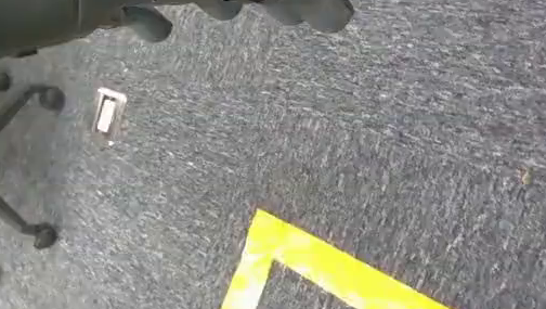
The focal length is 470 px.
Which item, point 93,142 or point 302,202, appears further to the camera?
point 93,142

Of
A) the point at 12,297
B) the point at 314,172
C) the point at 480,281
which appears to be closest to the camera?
the point at 480,281

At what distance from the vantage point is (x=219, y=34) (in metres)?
0.801

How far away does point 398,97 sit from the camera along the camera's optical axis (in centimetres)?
60.6

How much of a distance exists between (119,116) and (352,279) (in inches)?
23.21

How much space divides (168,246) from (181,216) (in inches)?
2.50

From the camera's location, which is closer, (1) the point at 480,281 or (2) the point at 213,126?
(1) the point at 480,281

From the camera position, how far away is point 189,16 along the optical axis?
33.52 inches

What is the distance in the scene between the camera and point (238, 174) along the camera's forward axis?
0.743m

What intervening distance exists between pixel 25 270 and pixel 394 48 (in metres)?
1.007

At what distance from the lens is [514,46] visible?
21.29 inches

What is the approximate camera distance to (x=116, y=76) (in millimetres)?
963

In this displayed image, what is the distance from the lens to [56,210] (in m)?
1.045

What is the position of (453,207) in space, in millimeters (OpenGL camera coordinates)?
(206, -61, -554)

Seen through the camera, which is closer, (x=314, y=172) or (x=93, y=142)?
(x=314, y=172)

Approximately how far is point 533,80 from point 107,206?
2.532 feet

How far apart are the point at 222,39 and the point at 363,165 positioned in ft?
1.126

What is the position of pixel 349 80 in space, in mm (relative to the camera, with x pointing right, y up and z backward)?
(103, 101, -648)

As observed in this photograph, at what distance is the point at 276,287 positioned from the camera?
0.678 metres

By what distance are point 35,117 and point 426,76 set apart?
0.970m

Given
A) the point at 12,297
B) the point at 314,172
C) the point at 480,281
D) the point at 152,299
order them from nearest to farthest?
the point at 480,281 → the point at 314,172 → the point at 152,299 → the point at 12,297

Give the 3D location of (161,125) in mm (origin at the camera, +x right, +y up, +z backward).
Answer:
(-211, 55, -863)

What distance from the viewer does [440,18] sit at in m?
0.590
